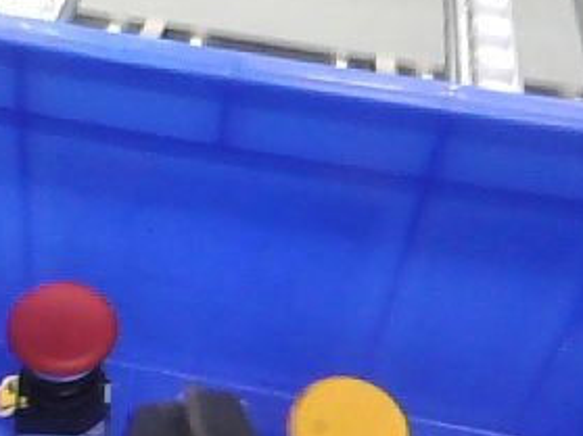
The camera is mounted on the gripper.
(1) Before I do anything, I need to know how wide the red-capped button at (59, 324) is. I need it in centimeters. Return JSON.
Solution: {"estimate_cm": 3.8}
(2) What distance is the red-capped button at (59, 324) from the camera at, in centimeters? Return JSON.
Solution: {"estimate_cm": 35.3}
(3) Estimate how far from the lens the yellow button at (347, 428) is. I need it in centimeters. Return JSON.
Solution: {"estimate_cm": 32.9}
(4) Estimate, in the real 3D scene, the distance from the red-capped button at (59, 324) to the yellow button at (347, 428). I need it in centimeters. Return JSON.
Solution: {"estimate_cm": 10.2}
